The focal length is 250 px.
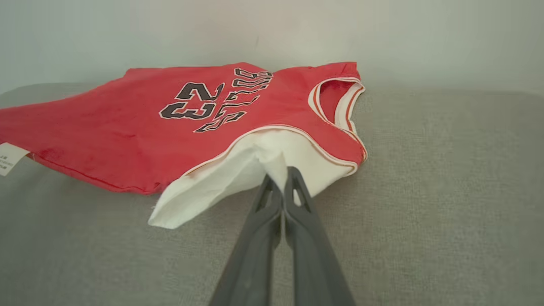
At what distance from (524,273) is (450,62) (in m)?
0.35

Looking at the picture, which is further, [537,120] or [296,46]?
[296,46]

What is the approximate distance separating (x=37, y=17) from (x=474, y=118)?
2.832 ft

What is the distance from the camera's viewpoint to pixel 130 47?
565mm

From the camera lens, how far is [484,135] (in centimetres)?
27.5

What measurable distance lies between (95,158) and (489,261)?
0.41m

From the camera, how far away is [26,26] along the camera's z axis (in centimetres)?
60.0

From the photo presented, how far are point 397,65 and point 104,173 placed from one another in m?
0.47

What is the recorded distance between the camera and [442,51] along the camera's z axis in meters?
0.39

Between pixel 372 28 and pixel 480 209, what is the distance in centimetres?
32.1

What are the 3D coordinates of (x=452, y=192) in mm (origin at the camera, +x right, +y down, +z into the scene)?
(179, 39, 229)

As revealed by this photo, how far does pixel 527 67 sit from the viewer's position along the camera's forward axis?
0.37 m

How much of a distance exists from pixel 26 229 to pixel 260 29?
435mm

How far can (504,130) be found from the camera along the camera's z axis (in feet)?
0.91

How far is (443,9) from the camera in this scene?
1.161 feet

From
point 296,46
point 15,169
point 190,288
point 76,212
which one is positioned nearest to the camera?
point 190,288

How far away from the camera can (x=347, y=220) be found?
0.737 feet

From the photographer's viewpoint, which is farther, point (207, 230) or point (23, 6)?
point (23, 6)

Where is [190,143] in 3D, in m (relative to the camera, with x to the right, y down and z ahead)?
(-0.093, -0.011, 0.293)

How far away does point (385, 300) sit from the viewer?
18.0 centimetres

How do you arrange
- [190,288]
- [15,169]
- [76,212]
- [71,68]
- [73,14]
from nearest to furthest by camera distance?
[190,288] → [76,212] → [15,169] → [73,14] → [71,68]

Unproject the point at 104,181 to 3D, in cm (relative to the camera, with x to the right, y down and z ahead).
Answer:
(-19.1, 3.2, 29.3)

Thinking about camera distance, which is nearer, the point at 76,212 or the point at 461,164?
the point at 461,164
